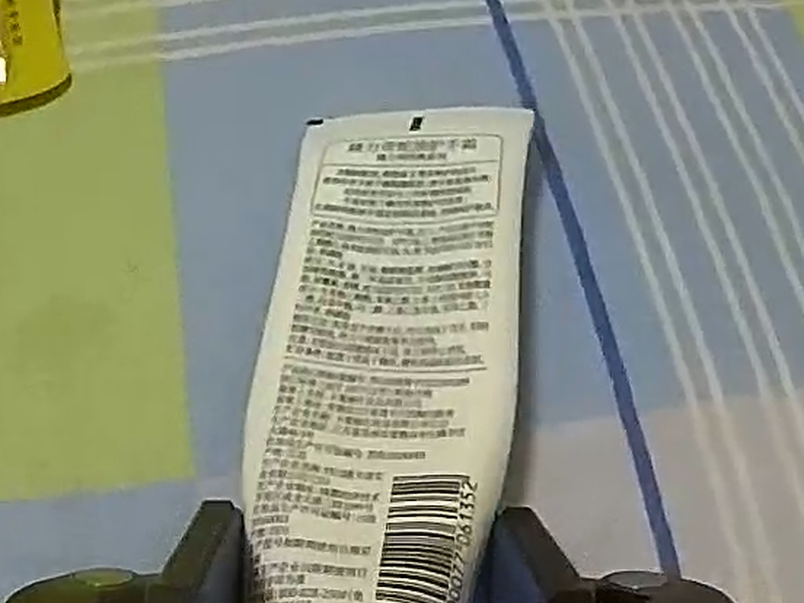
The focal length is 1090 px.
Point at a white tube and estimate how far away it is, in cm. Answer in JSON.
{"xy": [393, 373], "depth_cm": 15.7}
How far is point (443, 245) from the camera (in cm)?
17.5
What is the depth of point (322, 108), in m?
0.224
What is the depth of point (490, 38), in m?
0.237
